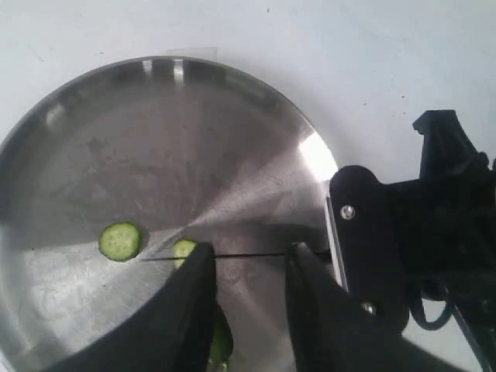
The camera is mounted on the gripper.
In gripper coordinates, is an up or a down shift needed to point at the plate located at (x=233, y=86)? up
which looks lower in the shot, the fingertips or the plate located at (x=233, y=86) The fingertips
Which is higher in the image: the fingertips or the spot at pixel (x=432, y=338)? The fingertips
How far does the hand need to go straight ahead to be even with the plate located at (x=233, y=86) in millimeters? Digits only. 220
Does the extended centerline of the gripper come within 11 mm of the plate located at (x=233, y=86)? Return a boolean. False
